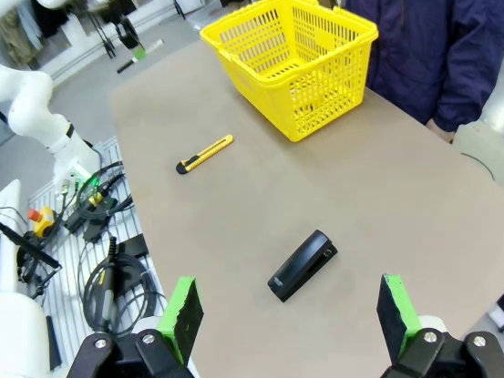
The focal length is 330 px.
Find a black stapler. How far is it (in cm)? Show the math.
Pixel: (317, 250)
Endpoints: (274, 293), (328, 239)
Span in pixels = √((328 − 274)² + (293 − 239)²) = 76 px
True span ≈ 11.3 cm
Distance = focal length × true span / span in pixels = 330 × 11.3 / 76 = 49.1 cm
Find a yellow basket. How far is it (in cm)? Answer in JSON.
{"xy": [293, 54], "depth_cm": 85.5}
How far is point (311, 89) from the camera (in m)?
0.583
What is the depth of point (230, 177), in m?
0.666
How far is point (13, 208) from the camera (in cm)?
90.9
